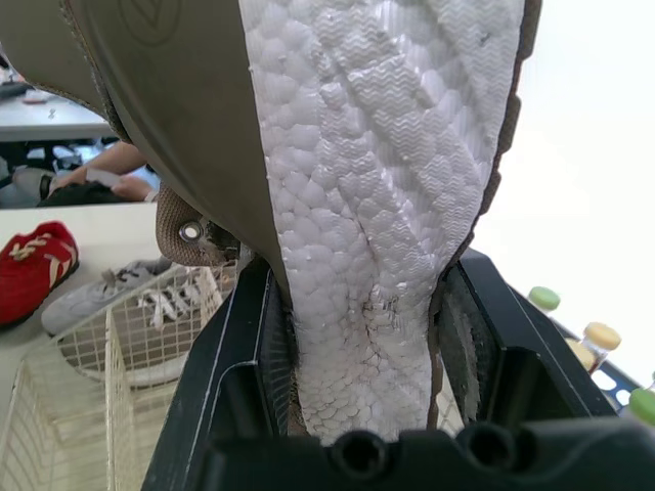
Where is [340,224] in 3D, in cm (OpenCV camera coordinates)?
(0.2, -0.3, 6.5)

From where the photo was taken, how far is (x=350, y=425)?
98 mm

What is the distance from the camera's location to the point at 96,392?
0.408 m

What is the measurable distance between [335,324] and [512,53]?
0.056 metres

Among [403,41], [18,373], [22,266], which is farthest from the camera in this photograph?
[22,266]

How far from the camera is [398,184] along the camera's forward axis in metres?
0.063

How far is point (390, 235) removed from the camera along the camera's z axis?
6.7 cm

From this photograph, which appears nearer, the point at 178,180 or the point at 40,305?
the point at 178,180

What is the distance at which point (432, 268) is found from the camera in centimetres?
7.3

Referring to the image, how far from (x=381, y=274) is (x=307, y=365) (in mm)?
29

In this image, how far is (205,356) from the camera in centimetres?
6.4

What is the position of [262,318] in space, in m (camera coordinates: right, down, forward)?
(-0.011, 0.013, 0.068)

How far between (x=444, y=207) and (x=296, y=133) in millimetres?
27

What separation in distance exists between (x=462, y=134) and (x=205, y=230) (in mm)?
65

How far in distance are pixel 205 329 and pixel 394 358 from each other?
43 mm

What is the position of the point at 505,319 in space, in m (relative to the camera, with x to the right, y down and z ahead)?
(0.030, 0.013, 0.065)

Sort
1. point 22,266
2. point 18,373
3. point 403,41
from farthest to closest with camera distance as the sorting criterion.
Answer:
point 22,266
point 18,373
point 403,41

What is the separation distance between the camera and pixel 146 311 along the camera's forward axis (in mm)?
373

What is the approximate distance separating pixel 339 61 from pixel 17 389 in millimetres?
354

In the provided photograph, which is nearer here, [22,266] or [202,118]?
[202,118]

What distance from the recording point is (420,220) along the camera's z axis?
0.067 meters

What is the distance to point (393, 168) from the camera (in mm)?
62
